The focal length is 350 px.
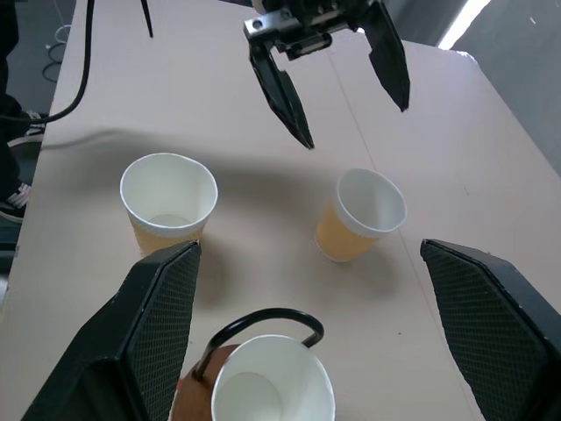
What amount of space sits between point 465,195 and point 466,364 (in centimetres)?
48.2

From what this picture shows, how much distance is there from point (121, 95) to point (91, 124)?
58 millimetres

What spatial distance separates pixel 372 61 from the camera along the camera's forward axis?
0.843ft

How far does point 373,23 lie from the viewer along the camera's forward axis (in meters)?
0.238

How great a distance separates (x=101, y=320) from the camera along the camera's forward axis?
0.064m

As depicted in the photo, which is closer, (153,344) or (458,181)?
(153,344)

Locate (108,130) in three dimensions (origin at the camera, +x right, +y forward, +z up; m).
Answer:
(-0.186, 0.385, 0.091)

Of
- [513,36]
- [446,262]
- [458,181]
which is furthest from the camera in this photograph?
[513,36]

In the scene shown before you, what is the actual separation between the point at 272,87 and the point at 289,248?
18.9cm

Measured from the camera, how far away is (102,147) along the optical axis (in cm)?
37.1

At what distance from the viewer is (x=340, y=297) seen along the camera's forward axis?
0.354m

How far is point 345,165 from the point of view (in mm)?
462

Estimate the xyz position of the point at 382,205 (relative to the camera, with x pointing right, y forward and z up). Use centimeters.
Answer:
(10.7, 34.7, 0.6)

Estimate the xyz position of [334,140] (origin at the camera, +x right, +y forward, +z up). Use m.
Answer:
(0.082, 0.483, 0.098)

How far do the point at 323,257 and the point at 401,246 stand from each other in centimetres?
10.6

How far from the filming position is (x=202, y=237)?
0.348m

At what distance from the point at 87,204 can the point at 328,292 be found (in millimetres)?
252

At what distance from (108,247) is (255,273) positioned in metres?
0.138

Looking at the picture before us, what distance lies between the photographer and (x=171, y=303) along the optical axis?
79 millimetres

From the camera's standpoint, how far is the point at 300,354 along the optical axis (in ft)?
0.722

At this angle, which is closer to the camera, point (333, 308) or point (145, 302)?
point (145, 302)

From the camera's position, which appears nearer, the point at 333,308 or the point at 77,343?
the point at 77,343

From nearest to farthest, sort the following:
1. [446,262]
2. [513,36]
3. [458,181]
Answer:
1. [446,262]
2. [458,181]
3. [513,36]
